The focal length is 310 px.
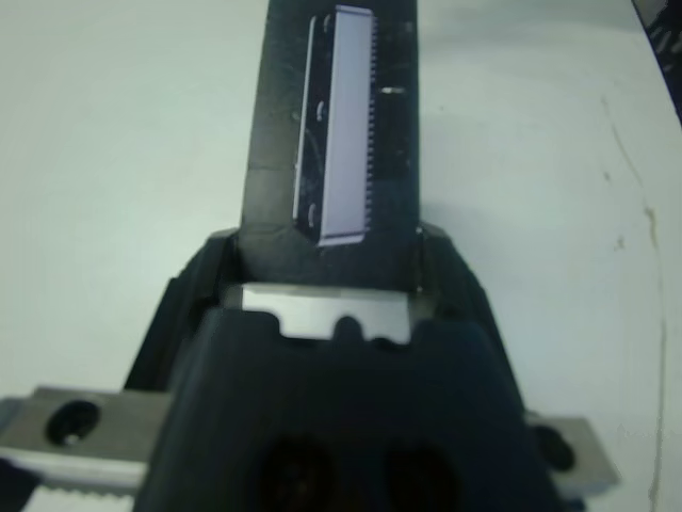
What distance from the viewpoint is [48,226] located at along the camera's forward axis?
8.93 inches

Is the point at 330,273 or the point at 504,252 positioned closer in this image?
the point at 330,273

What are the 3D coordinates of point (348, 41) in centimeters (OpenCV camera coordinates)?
(0.8, -7.7, 11.1)

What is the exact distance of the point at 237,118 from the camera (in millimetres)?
257

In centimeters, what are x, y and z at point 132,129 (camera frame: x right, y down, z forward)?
(-16.1, -10.7, 26.2)

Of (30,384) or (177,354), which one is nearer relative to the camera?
(177,354)

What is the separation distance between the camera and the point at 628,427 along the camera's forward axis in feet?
0.49

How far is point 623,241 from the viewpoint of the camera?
188 millimetres

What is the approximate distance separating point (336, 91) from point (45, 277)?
9.00 inches

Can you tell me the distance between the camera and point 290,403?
0.148 ft

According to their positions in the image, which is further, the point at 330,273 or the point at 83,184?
the point at 83,184

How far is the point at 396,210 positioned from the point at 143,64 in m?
0.33

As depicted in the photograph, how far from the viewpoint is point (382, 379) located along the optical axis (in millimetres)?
49

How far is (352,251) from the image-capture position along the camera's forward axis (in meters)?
0.10

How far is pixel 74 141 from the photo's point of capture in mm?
262

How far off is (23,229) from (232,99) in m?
0.19

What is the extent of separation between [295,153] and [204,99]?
21.7 cm

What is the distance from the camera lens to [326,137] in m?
0.10

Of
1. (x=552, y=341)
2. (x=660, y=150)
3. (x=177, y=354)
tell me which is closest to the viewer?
(x=177, y=354)

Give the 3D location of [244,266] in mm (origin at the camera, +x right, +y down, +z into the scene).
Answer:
(-25, 3, 96)

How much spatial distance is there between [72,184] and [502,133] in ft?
1.08

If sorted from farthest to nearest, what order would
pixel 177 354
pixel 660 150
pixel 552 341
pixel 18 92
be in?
pixel 18 92
pixel 660 150
pixel 552 341
pixel 177 354

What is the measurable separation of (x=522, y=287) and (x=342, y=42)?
0.16 metres
